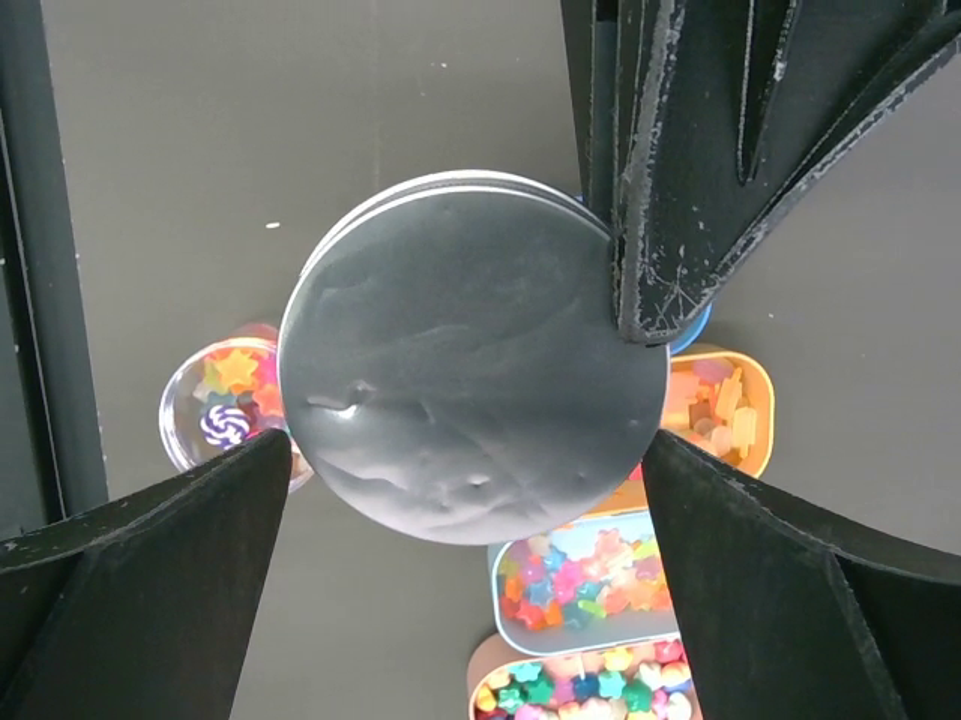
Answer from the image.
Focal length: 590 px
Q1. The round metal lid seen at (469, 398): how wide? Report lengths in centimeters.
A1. 7.4 centimeters

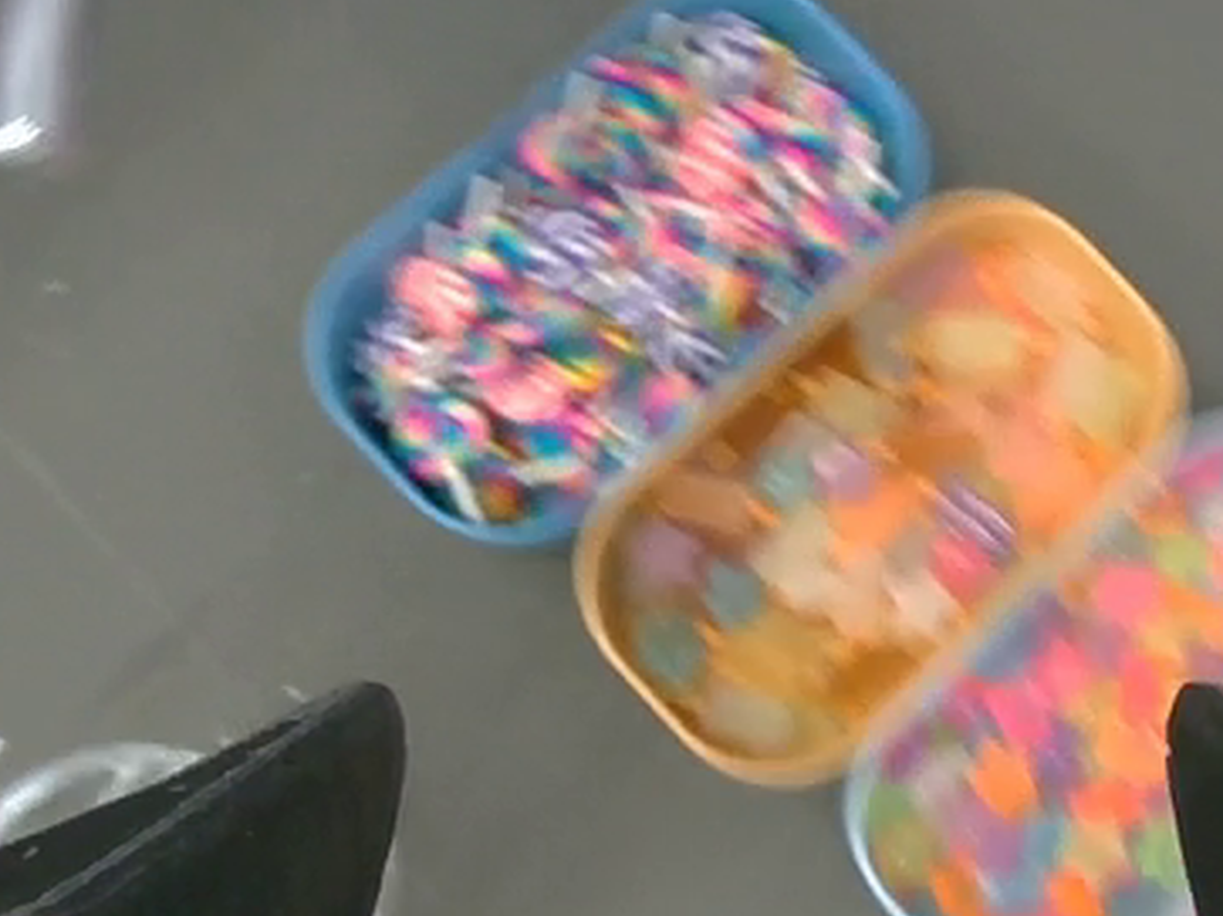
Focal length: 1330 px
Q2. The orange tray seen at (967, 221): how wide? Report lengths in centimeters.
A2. 10.4 centimeters

